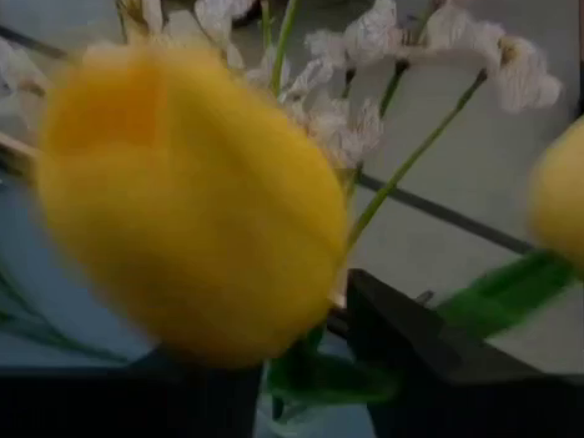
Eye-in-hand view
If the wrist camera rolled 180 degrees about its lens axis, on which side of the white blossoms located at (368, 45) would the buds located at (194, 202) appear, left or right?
right
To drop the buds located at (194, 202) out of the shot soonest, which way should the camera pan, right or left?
right
